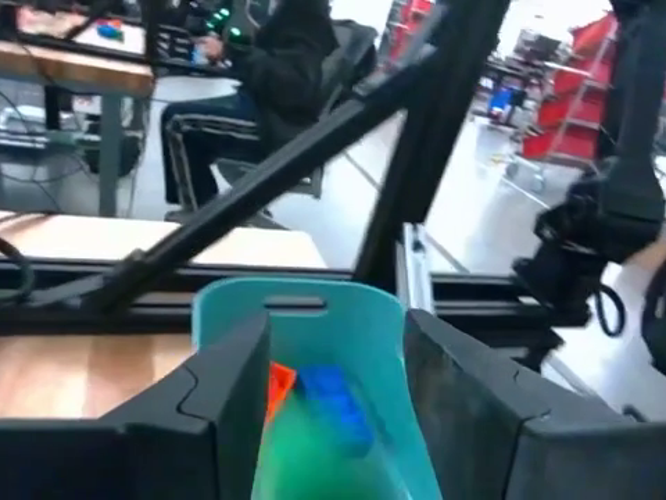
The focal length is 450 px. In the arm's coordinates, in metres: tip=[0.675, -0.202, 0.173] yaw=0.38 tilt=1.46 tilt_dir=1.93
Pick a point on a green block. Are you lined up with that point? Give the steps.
Green block: pixel (304, 452)
Where the gripper would land if lowered straight down: below the picture
Offset right in the picture: about 0.025 m
Offset up in the picture: about 0.105 m
Picture right, in the arm's axes = (cos(yaw), sin(yaw)) = (cos(0.38), sin(0.38)) = (0.929, 0.371)
Picture up, in the arm's axes = (-sin(yaw), cos(yaw)) = (-0.371, 0.929)
Move = offset right * picture right + offset up * picture up = 0.025 * (0.929, 0.371) + 0.105 * (-0.371, 0.929) = (-0.016, 0.107) m
New position = tip + move = (0.675, -0.202) + (-0.016, 0.107) = (0.659, -0.095) m
Length of the move = sqrt((-0.016)^2 + 0.107^2) = 0.108 m
Lined up (within 0.02 m)? 0.108 >= 0.02, so no
